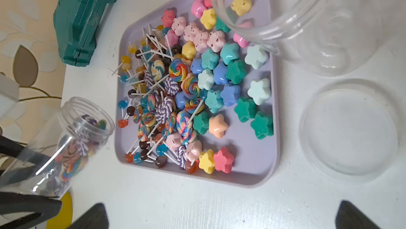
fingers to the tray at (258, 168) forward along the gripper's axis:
10.0 centimeters.
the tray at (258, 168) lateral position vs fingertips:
Right: 3.9 centimeters.
